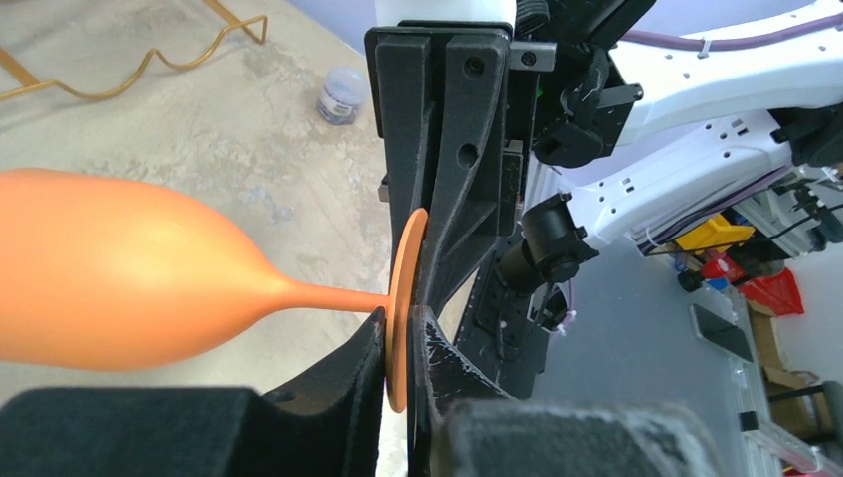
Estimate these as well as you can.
<question>In terms of distance from the camera, is the small bottle closer or farther than the gold rack at <30, 83>?
1. closer
2. farther</question>
<answer>2. farther</answer>
<question>From the camera's view, to reach the small bottle, which way must the gold rack at <30, 83> travel horizontally?
1. left
2. right</question>
<answer>2. right</answer>
<question>Is the small bottle under 10 cm across?
1. Yes
2. No</question>
<answer>1. Yes</answer>
